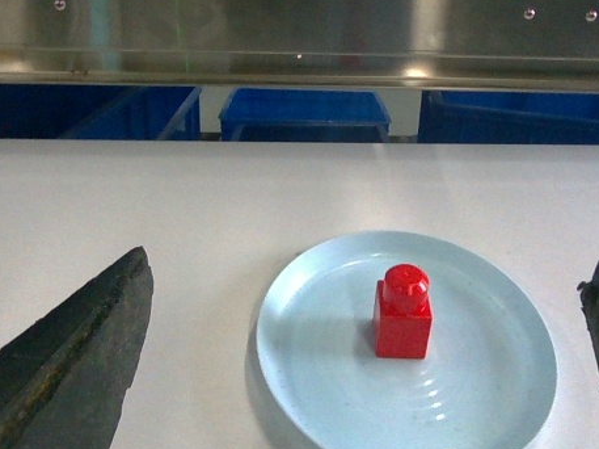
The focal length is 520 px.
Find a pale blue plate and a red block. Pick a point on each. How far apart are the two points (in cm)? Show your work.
Pale blue plate: at (312, 349), depth: about 32.8 cm
Red block: at (403, 313), depth: about 31.1 cm
Difference in the image plane: about 6.1 cm
Depth difference = 32.8 - 31.1 = 1.7 cm
Total distance = sqrt(difference in the image plane^2 + depth difference^2) = sqrt(6.1^2 + 1.7^2) = 6.3 cm
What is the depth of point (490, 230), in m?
0.444
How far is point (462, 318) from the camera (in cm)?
35.3
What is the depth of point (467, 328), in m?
0.345
